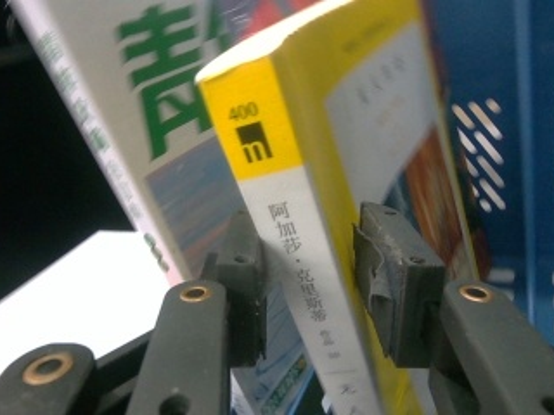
Which is the more faraway one, the surface at (x=468, y=324) or the yellow paperback at pixel (x=302, y=215)?
Answer: the yellow paperback at pixel (x=302, y=215)
Which is the more faraway one, the surface at (x=343, y=383) or the surface at (x=156, y=223)?
Answer: the surface at (x=156, y=223)
Which is the more faraway one, the surface at (x=21, y=343) or the surface at (x=0, y=44)?
Answer: the surface at (x=0, y=44)
Which is the more faraway one, the surface at (x=116, y=118) or the surface at (x=520, y=89)?
Answer: the surface at (x=520, y=89)
Compute the norm of the vector from the yellow paperback at pixel (x=302, y=215) to the surface at (x=520, y=89).
Answer: roughly 22.5 cm
